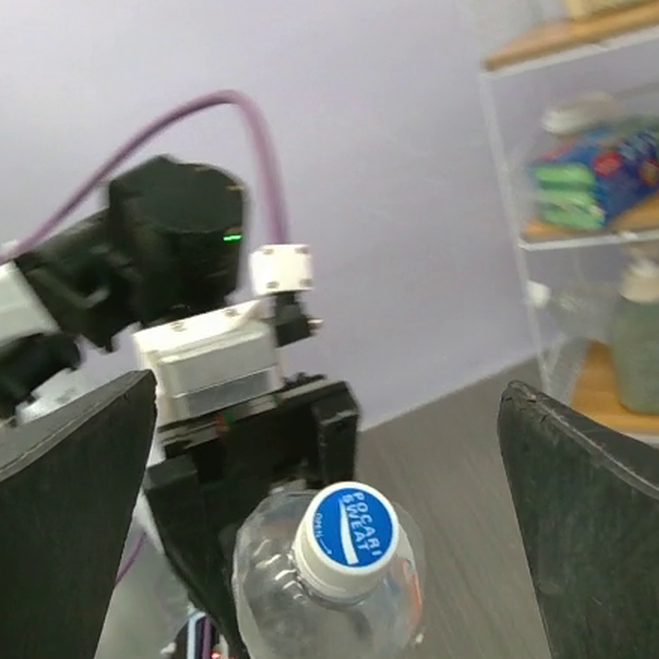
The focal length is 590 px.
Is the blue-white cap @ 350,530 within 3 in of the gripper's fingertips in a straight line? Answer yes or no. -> Yes
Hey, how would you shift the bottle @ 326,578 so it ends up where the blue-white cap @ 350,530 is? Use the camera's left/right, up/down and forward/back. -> 0.3 in to the right, then 0.5 in up, then 0.1 in forward
